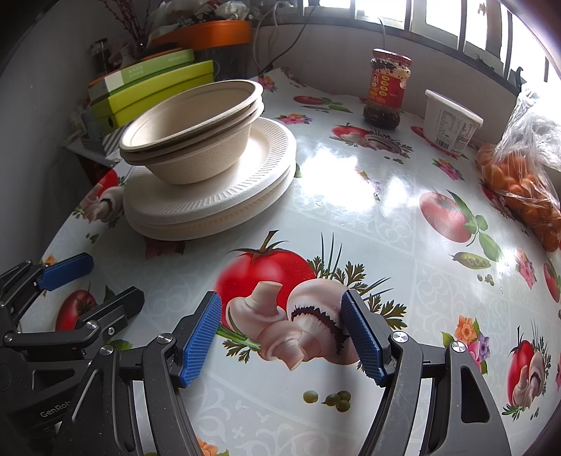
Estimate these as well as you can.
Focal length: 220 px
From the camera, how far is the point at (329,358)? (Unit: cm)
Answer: 10.3 centimeters.
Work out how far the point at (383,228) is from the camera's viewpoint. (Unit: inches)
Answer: 6.3 inches.
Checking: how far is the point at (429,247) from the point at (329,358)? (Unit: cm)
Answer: 12.0 centimeters.
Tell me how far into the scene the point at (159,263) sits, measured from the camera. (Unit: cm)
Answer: 14.3 centimeters.
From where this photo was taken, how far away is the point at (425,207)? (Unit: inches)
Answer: 6.9 inches.
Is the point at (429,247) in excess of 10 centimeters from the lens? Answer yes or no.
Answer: Yes.
